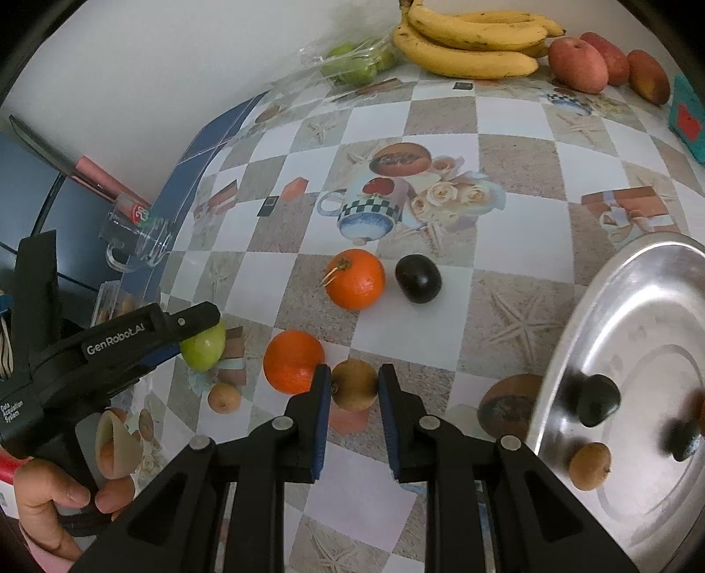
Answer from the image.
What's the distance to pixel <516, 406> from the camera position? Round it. About 0.12 meters from the camera.
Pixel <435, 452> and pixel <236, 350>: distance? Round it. They're about 0.19 meters apart.
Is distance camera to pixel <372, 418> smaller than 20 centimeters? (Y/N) Y
